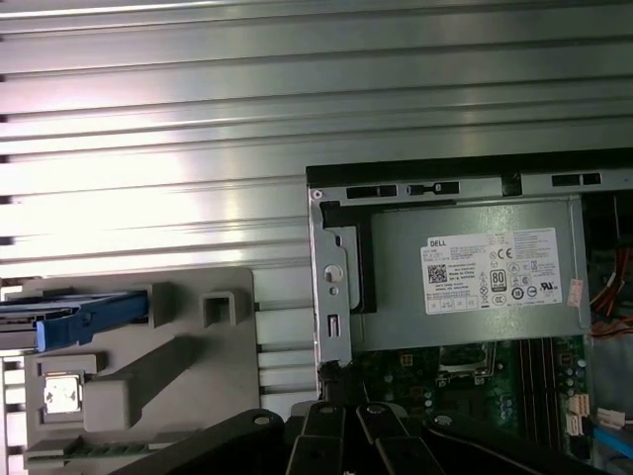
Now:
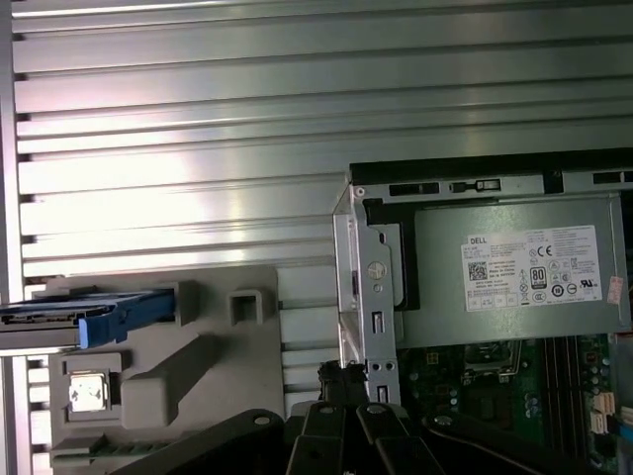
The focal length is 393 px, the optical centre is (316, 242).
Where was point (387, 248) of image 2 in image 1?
[343, 251]
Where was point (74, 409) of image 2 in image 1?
[49, 410]
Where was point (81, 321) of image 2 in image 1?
[39, 323]
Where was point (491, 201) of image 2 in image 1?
[450, 203]
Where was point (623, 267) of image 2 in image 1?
[583, 270]
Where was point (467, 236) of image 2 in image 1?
[427, 238]
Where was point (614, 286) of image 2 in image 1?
[574, 289]
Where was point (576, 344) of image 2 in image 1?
[551, 346]
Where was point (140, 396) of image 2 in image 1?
[102, 398]
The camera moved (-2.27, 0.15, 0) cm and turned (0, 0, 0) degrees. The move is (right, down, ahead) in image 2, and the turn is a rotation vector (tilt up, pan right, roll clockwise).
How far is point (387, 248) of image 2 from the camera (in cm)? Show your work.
Match in image 1: (343, 251)
Lens distortion: small
With the camera's turn undone = (343, 251) rotated by (0, 0, 0) degrees = (343, 251)
Parallax in x = 343 - 387 = -44 px
Pixels from centre = 343 - 316 = 27 px
Depth = (focal length · move right - pixels from centre · move ahead) / parallax = (393 · (-2.27) - 27 · 0) / (-44) = (-892.11 - 0) / (-44) = -892.11 / (-44) = 20.3 cm
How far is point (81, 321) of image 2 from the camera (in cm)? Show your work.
Match in image 1: (39, 323)
Lens distortion: small
With the camera's turn undone = (39, 323) rotated by (0, 0, 0) degrees = (39, 323)
Parallax in x = 39 - 81 = -42 px
Pixels from centre = 39 - 316 = -277 px
Depth = (focal length · move right - pixels from centre · move ahead) / parallax = (393 · (-2.27) - (-277) · 0) / (-42) = (-892.11 - 0) / (-42) = -892.11 / (-42) = 21.2 cm
